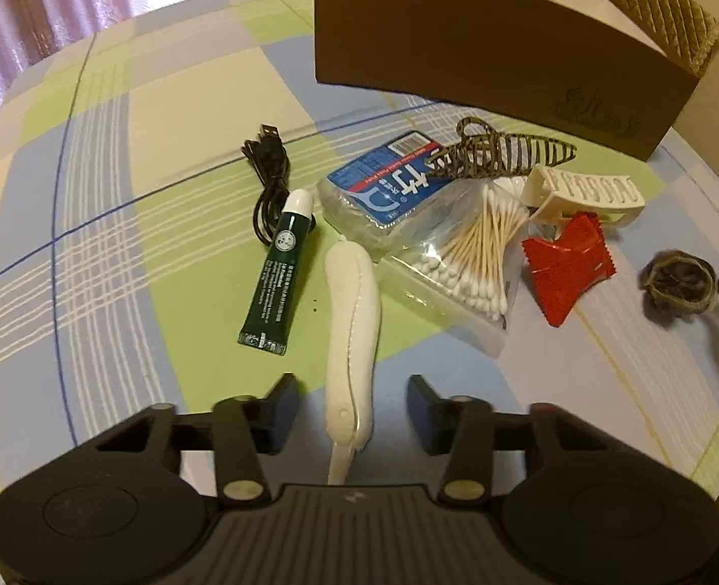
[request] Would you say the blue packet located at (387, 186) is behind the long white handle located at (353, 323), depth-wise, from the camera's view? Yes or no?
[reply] yes
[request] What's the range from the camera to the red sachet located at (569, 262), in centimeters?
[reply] 19 centimetres.
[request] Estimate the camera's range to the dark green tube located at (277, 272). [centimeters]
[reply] Approximately 18 centimetres.
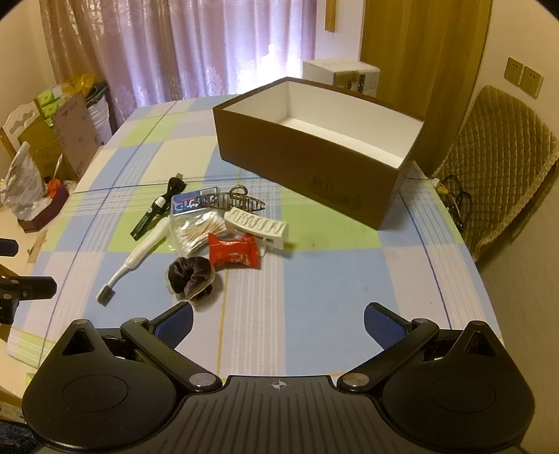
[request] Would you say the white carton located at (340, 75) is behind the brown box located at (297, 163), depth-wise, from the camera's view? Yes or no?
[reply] yes
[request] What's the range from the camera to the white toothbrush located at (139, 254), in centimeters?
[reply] 37 centimetres.
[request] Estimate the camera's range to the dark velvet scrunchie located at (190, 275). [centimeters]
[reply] Approximately 31 centimetres.
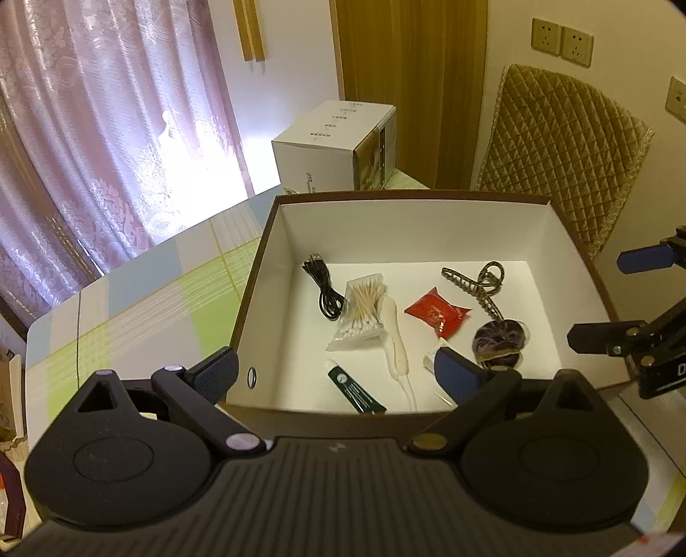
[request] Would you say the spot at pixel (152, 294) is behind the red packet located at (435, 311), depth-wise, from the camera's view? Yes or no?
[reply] yes
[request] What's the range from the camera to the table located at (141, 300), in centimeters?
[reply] 43 centimetres.
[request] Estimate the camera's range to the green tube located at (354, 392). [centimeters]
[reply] Approximately 31 centimetres.
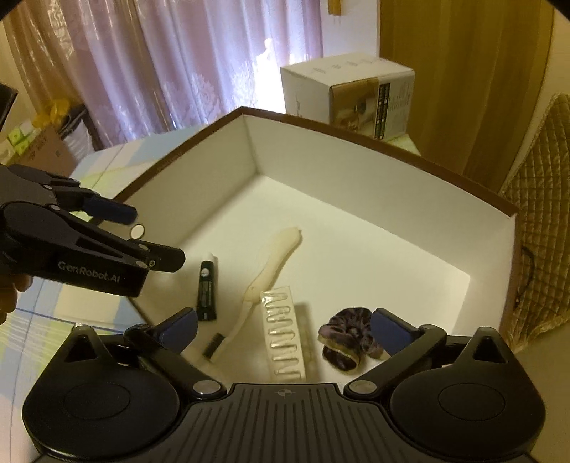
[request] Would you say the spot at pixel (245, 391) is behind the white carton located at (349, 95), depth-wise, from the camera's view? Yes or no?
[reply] no
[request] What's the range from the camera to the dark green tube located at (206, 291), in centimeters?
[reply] 28 centimetres.
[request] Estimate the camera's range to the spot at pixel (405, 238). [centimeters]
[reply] Approximately 30 centimetres.
